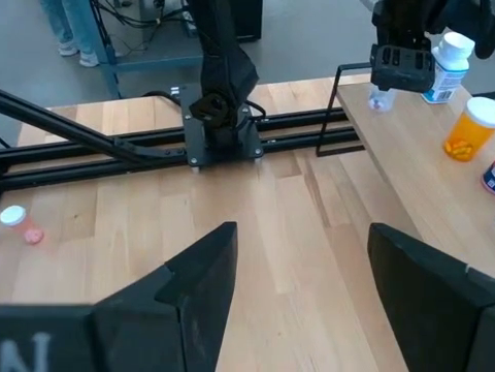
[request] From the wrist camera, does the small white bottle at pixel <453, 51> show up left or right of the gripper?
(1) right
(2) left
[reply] (1)
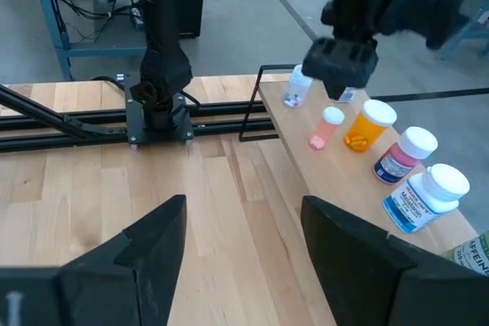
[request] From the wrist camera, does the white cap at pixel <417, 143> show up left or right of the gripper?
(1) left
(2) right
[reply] (2)
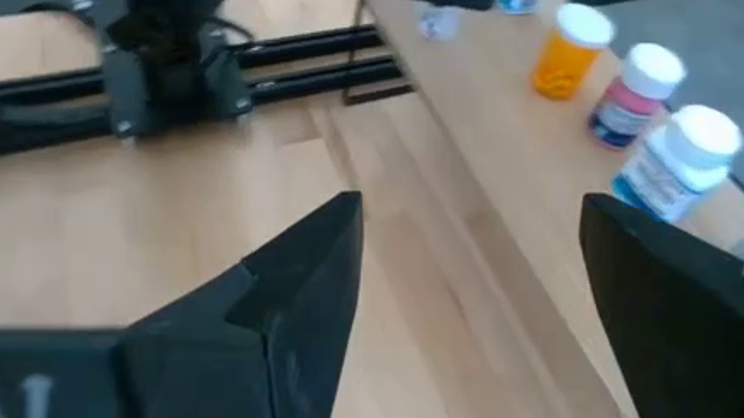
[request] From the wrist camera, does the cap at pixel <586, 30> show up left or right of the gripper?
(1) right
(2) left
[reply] (1)
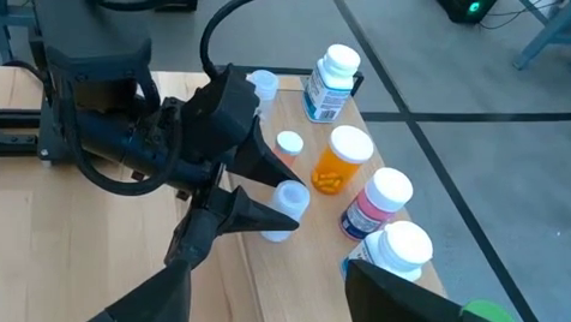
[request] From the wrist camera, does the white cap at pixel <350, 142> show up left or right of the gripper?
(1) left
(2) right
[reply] (2)
